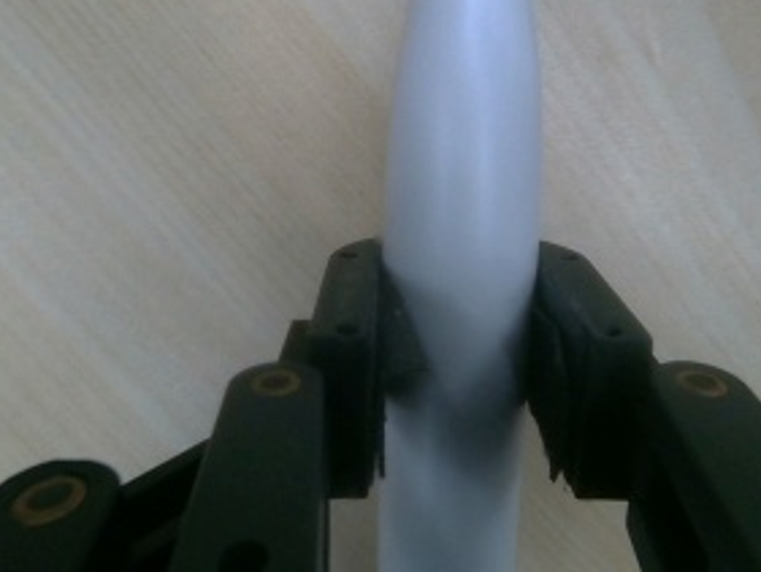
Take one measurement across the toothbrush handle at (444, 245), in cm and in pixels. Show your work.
Actual size: about 2.2 cm
Edge pixels: (383, 243), (537, 250)
Size in pixels = sqrt((537 - 383)^2 + (250 - 243)^2) = 154 px
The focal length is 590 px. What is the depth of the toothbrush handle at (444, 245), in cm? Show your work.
Depth = focal length * actual size / size in pixels = 590 * 2.2 / 154 = 8.4 cm
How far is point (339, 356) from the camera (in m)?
0.07
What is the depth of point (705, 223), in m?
0.12
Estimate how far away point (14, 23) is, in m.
0.12
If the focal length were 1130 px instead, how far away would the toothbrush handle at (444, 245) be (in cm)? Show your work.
Depth = focal length * actual size / size in pixels = 1130 * 2.2 / 154 = 16.1 cm
